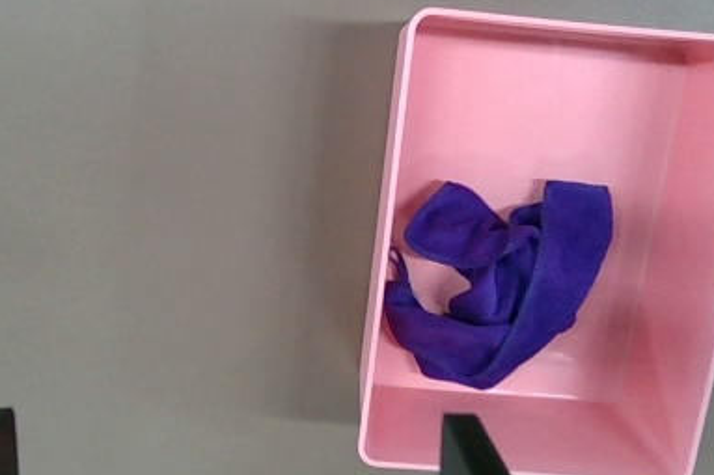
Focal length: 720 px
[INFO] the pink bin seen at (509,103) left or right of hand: right
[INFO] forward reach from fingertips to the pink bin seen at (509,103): 15.8 inches
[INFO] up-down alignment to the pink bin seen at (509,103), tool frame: up: 2.5 inches
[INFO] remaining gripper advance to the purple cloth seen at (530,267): 14.6 inches
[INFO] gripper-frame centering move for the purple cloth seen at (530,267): right: 7.8 inches, down: 2.3 inches
